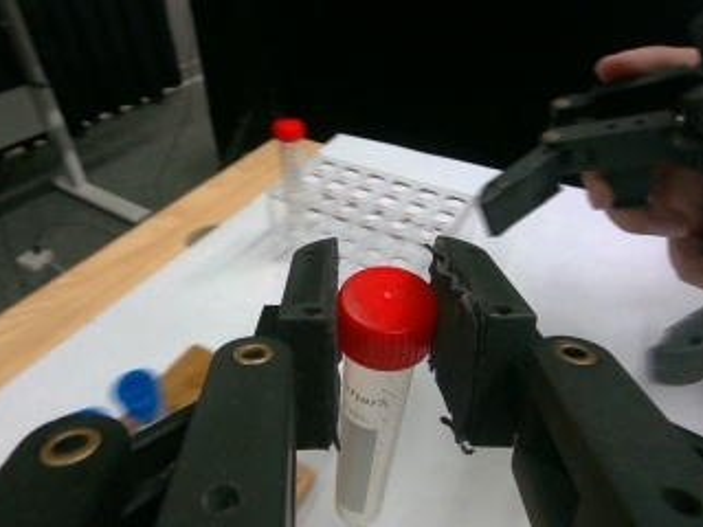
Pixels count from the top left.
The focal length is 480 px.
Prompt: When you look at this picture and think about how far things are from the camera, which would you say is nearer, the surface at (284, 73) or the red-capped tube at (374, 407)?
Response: the red-capped tube at (374, 407)

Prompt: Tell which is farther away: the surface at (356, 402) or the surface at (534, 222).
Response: the surface at (534, 222)

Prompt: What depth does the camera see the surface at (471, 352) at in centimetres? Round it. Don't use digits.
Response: eight centimetres

